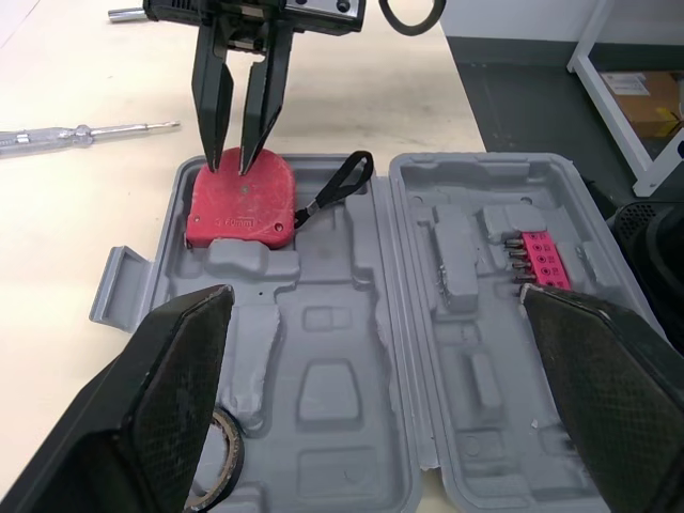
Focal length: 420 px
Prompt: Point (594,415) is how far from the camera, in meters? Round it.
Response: 0.07 m

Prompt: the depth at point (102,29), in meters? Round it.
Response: 0.39 m

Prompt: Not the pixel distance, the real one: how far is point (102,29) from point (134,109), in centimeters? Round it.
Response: 14 cm

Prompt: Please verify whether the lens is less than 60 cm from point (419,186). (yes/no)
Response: yes

